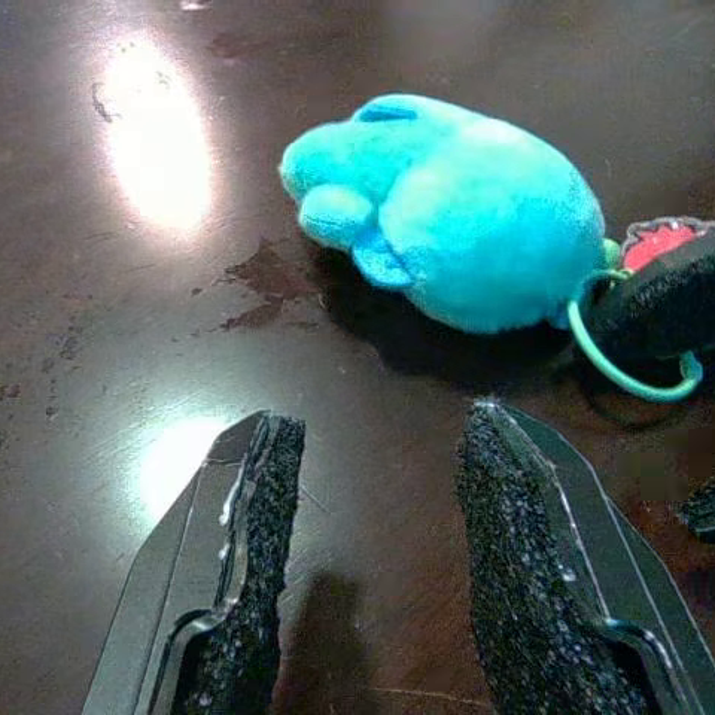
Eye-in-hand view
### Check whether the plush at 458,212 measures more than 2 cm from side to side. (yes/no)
Yes.

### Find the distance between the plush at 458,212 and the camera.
15.9 cm.

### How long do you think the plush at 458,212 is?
9.2 cm.

